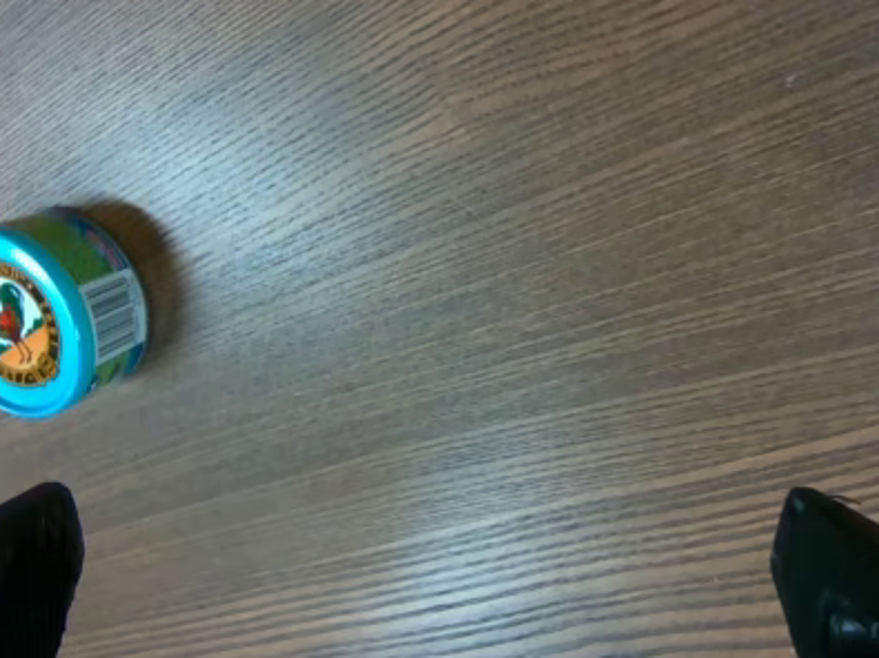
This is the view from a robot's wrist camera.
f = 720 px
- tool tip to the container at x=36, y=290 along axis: 15 cm
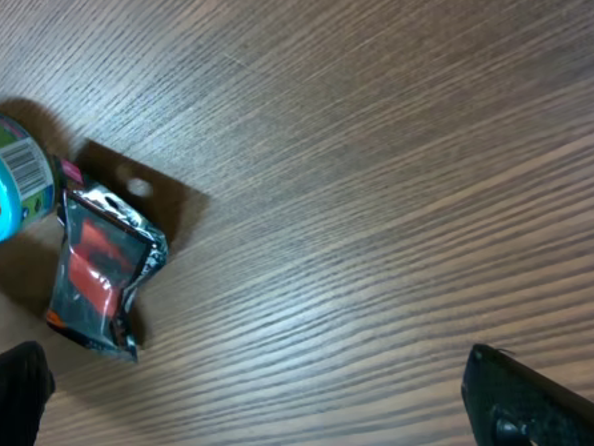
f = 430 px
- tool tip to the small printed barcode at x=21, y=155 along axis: 15 cm
